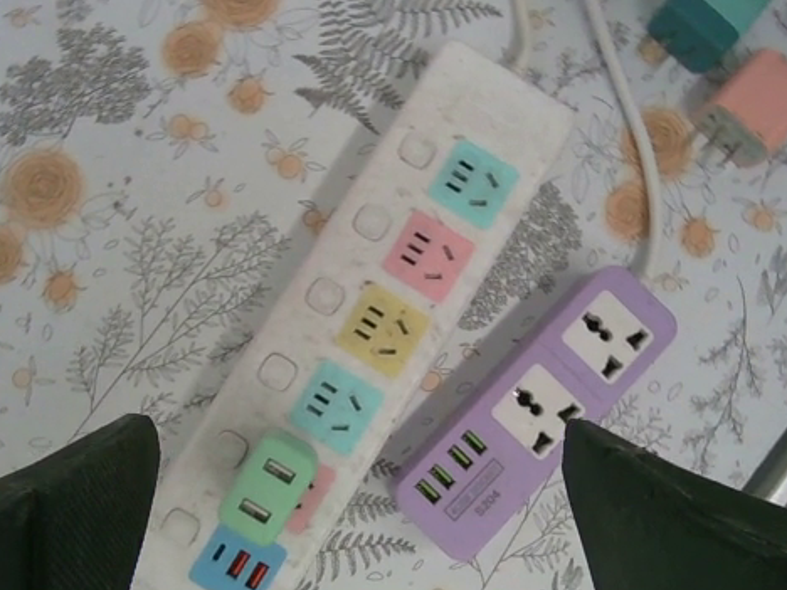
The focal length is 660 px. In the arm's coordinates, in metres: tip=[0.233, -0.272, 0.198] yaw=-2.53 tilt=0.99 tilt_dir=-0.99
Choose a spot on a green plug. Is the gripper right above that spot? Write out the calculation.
Green plug: at (266, 486)
Where the gripper would land: (344, 428)
Offset right in the picture ~ -0.032 m
Offset up in the picture ~ -0.023 m
Picture right, in the arm's axes = (cos(yaw), sin(yaw)) = (cos(-2.53), sin(-2.53)) = (-0.819, -0.574)
Picture up, in the arm's axes = (-sin(yaw), cos(yaw)) = (0.574, -0.819)
Move = offset right * picture right + offset up * picture up = -0.032 * (-0.819, -0.574) + (-0.023) * (0.574, -0.819) = (0.013, 0.037) m
New position = tip + move = (0.233, -0.272) + (0.013, 0.037) = (0.246, -0.235) m
Length of the move = sqrt(0.013**2 + 0.037**2) = 0.039 m
Lined up (within 0.02 m)? 0.039 >= 0.02, so no
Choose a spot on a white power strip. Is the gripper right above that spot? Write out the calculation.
White power strip: at (377, 288)
Where the gripper would land: (344, 428)
Offset right in the picture ~ 0.014 m
Offset up in the picture ~ 0.066 m
Picture right, in the arm's axes = (cos(yaw), sin(yaw)) = (cos(-2.53), sin(-2.53)) = (-0.819, -0.574)
Picture up, in the arm's axes = (-sin(yaw), cos(yaw)) = (0.574, -0.819)
Move = offset right * picture right + offset up * picture up = 0.014 * (-0.819, -0.574) + 0.066 * (0.574, -0.819) = (0.026, -0.062) m
New position = tip + move = (0.233, -0.272) + (0.026, -0.062) = (0.259, -0.334) m
Length of the move = sqrt(0.026**2 + (-0.062)**2) = 0.067 m
Lined up (within 0.02 m)? 0.067 >= 0.02, so no
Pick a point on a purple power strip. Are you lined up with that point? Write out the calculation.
Purple power strip: at (535, 414)
Where the gripper would land: (344, 428)
Offset right in the picture ~ 0.090 m
Offset up in the picture ~ 0.006 m
Picture right, in the arm's axes = (cos(yaw), sin(yaw)) = (cos(-2.53), sin(-2.53)) = (-0.819, -0.574)
Picture up, in the arm's axes = (-sin(yaw), cos(yaw)) = (0.574, -0.819)
Move = offset right * picture right + offset up * picture up = 0.090 * (-0.819, -0.574) + 0.006 * (0.574, -0.819) = (-0.070, -0.057) m
New position = tip + move = (0.233, -0.272) + (-0.070, -0.057) = (0.163, -0.329) m
Length of the move = sqrt((-0.070)**2 + (-0.057)**2) = 0.090 m
Lined up (within 0.02 m)? 0.090 >= 0.02, so no
